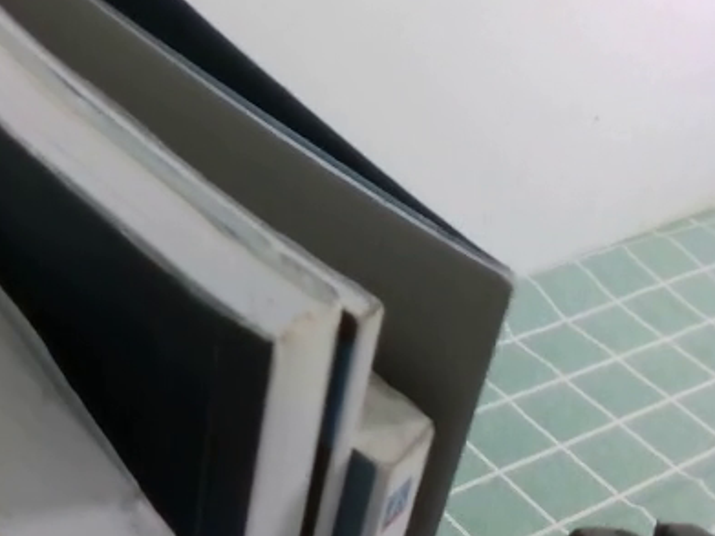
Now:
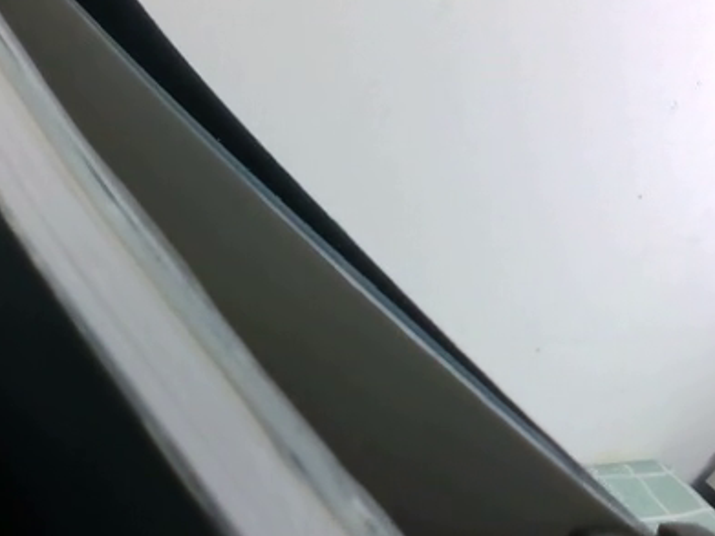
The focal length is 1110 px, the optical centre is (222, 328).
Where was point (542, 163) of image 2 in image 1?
out of view
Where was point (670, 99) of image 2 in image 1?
out of view
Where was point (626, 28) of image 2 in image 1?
out of view
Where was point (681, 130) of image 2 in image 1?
out of view
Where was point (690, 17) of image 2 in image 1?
out of view
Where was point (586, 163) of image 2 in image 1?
out of view
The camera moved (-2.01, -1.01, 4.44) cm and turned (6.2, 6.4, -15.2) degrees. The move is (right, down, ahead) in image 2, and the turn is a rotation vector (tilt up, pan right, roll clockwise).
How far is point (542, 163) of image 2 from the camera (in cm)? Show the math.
Same point in image 1: out of view, so can't triangulate
Depth: about 48.4 cm
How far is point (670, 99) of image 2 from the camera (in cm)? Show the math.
Same point in image 1: out of view, so can't triangulate
Depth: about 50.2 cm
